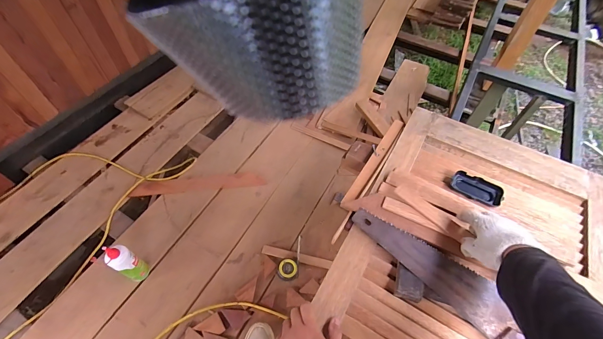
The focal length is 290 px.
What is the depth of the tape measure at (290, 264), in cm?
104.1
